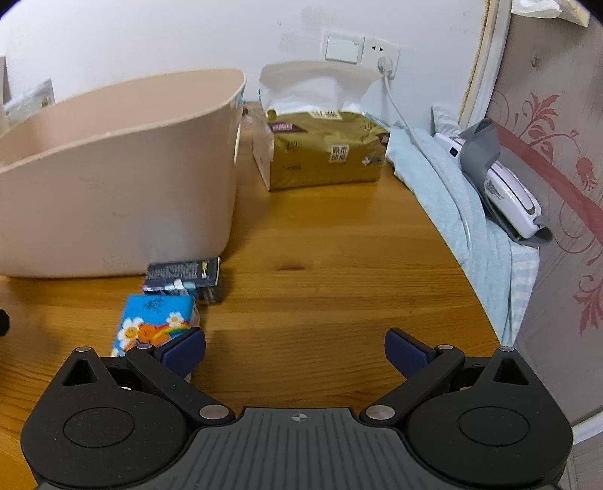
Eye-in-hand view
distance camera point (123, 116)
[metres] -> 0.246 metres
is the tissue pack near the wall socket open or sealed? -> open
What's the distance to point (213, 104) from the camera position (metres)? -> 0.260 metres
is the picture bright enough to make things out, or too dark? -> bright enough, clearly lit
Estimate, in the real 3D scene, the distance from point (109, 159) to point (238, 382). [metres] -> 0.139 metres
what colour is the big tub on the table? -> it's a pale beige-pink.
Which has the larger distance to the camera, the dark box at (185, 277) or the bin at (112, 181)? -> The dark box
